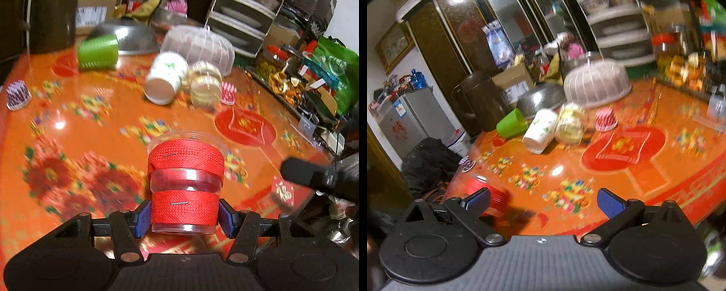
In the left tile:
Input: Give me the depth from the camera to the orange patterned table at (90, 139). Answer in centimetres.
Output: It's roughly 22.1 centimetres from the lens.
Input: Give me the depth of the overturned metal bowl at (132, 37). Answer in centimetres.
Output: It's roughly 43.7 centimetres from the lens.
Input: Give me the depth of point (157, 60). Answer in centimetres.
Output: It's roughly 30.1 centimetres from the lens.
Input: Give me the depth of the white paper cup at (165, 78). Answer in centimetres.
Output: It's roughly 27.1 centimetres from the lens.
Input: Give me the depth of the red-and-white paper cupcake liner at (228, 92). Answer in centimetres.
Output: It's roughly 36.6 centimetres from the lens.
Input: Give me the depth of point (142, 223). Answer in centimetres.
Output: It's roughly 11.0 centimetres from the lens.
